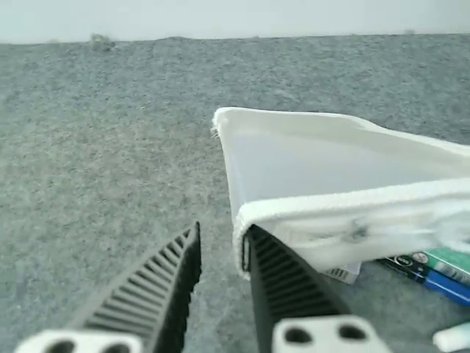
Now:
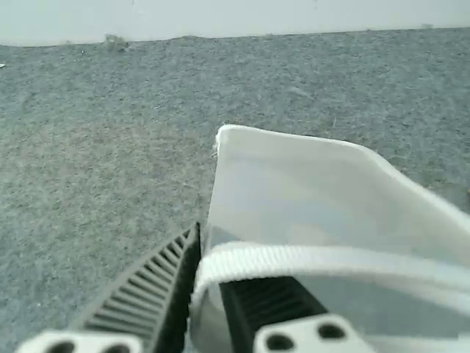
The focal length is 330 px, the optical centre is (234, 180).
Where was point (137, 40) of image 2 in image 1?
[123, 39]
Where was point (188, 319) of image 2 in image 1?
on the gripper
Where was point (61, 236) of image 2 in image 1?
[43, 237]
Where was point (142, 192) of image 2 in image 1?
[128, 192]
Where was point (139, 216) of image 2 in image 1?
[125, 217]
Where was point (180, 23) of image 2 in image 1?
[167, 24]
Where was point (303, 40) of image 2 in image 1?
[290, 43]
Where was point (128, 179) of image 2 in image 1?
[112, 179]
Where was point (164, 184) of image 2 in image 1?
[150, 185]
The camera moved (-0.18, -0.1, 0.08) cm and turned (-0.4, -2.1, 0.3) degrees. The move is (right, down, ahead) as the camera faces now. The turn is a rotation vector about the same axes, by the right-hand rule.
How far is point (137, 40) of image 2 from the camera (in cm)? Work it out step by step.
Same point in image 1: (123, 39)
Lens distortion: small
With the camera's turn undone = (123, 39) rotated by (0.4, 2.1, -0.3) degrees = (135, 38)
Parallax in x = 135 − 137 = -2 px, too small to triangulate
Depth by eye ≈ 51.6 cm
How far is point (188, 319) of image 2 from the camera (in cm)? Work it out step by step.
Same point in image 1: it moves with the camera, so can't triangulate
Depth by eye ≈ 10.8 cm
